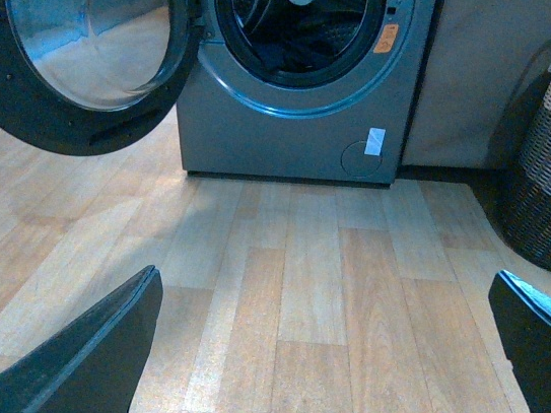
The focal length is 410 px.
Query: Do you think point (138, 229) or point (91, 393) is closer to the camera?
Result: Going with point (91, 393).
Query: What's the z-distance of point (327, 236) from the camera?
Result: The depth is 1000 mm.
Query: point (521, 201) or point (522, 354) nearer to camera
Result: Point (522, 354) is the nearer one.
Query: Point (327, 236) from point (219, 273), distance?
Result: Roughly 284 mm.
